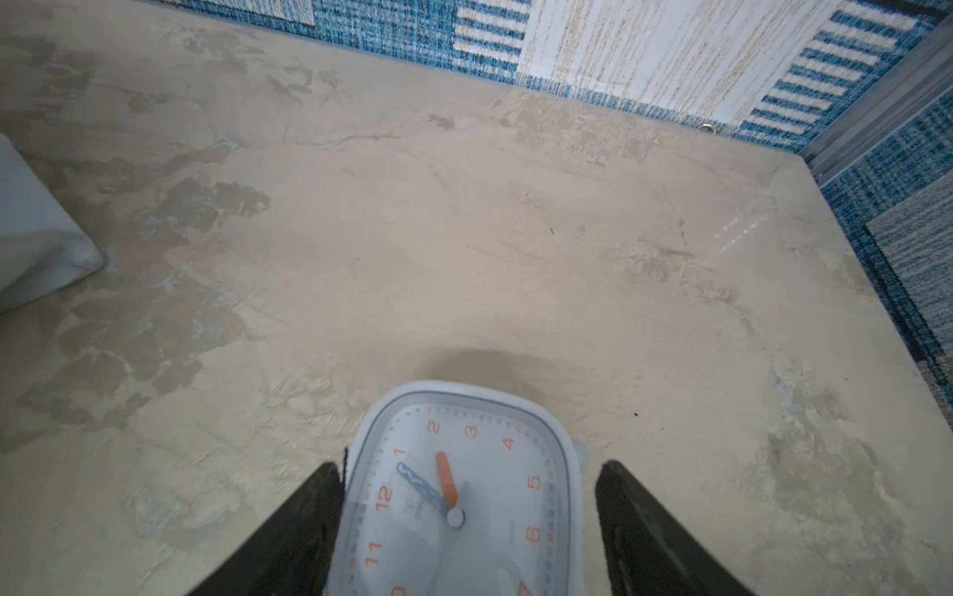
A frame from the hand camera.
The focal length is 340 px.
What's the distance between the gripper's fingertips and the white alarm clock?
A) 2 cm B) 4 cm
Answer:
B
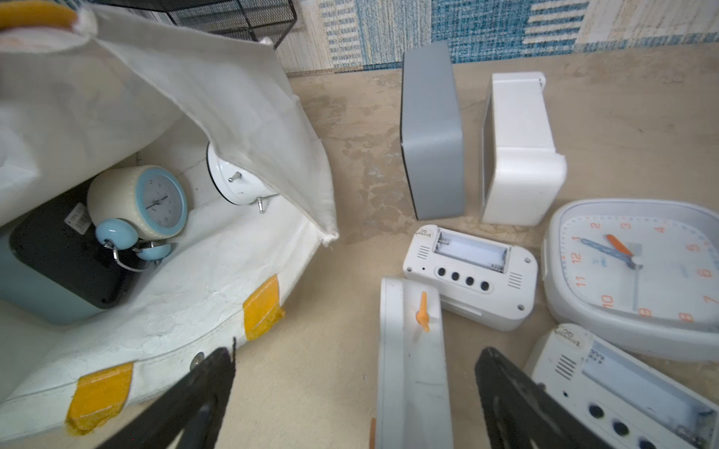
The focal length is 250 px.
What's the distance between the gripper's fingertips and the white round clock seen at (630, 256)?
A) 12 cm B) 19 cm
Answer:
B
